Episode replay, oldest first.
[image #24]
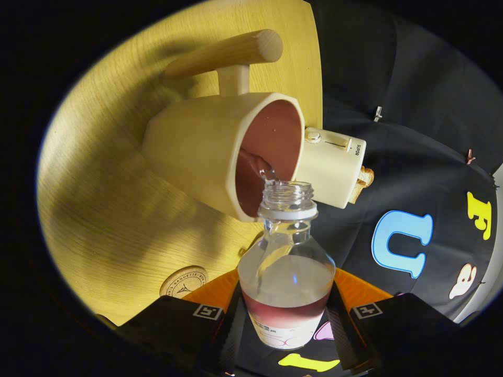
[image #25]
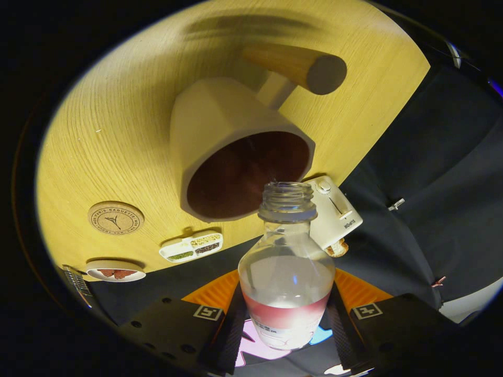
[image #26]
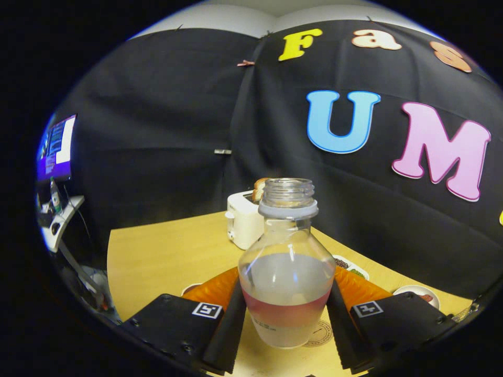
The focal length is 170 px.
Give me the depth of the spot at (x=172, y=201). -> about 112.5 centimeters
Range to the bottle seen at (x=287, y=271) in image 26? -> about 8.1 centimeters
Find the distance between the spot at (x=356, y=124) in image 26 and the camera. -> about 50.4 centimeters
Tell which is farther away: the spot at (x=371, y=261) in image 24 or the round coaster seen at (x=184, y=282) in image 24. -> the spot at (x=371, y=261) in image 24
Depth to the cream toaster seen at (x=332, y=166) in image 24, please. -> about 31.7 centimeters
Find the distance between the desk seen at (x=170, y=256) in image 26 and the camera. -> about 44.8 centimeters
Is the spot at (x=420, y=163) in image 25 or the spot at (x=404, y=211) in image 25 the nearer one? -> the spot at (x=420, y=163) in image 25
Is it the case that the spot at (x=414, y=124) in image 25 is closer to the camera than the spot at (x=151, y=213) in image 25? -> no
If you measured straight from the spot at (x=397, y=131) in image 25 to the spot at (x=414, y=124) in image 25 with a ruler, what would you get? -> about 12.8 centimeters
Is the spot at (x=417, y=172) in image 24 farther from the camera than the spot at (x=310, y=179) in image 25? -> yes
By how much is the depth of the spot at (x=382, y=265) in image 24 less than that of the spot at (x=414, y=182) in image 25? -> 19.4 centimeters
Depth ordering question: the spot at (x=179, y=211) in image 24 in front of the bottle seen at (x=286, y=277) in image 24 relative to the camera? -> no
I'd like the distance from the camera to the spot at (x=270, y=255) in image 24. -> about 8.8 centimeters
